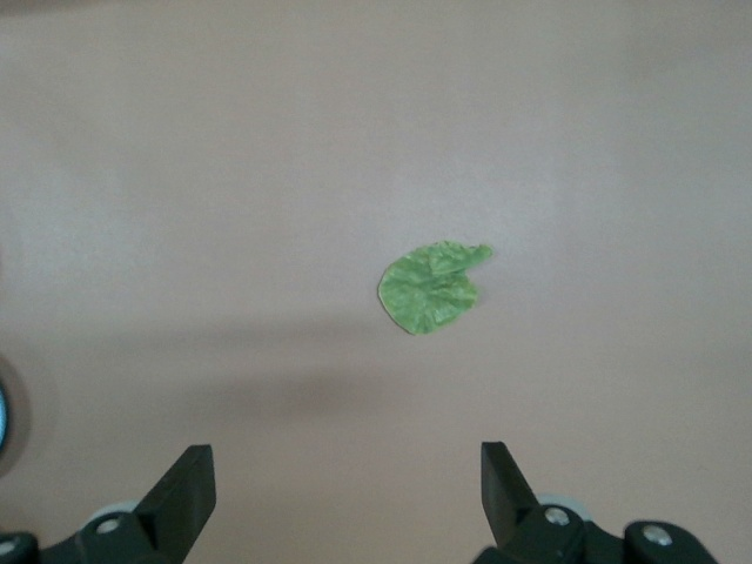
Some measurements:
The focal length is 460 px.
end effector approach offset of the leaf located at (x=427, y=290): 0.397 m.
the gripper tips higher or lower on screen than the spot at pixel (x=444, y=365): Lower.
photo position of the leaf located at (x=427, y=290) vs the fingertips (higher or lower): Higher.
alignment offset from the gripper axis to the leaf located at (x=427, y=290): Right 0.074 m; up 0.005 m.
